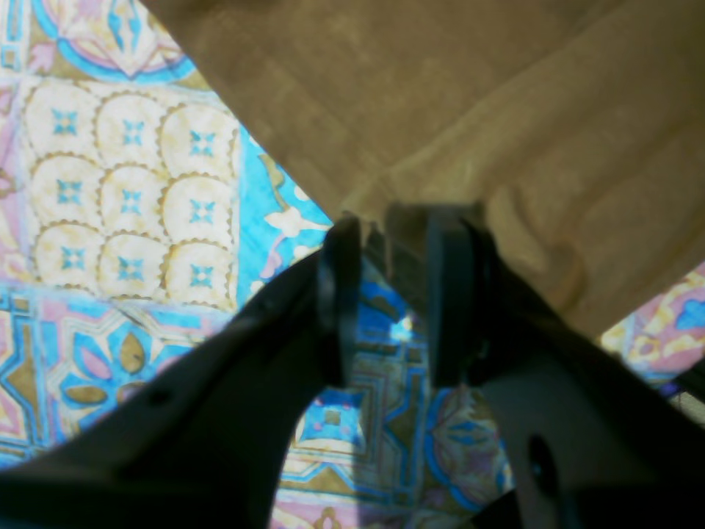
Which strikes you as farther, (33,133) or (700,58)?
(33,133)

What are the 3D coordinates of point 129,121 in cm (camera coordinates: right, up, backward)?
(-9.1, 5.9, -18.0)

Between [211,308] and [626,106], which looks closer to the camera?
[626,106]

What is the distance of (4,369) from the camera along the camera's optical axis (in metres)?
0.210

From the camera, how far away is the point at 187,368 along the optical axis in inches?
2.65

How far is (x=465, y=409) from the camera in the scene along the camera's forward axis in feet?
0.620

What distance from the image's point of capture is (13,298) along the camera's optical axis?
0.202 metres

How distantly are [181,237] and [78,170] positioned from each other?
0.050m

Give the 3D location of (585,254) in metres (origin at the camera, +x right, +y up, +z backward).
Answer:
(0.098, 0.004, -0.156)

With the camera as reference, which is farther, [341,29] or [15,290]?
[15,290]

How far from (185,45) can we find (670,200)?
8.22 inches

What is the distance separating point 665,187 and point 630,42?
0.059 metres

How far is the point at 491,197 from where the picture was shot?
0.158m

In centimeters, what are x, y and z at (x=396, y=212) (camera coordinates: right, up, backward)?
(1.9, 2.1, -16.5)

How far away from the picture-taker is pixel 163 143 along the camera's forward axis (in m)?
0.180

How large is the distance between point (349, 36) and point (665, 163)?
0.139 metres

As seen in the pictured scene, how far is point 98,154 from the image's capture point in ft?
0.605

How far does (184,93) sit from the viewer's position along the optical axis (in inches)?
6.90

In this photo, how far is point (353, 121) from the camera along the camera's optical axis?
0.549ft
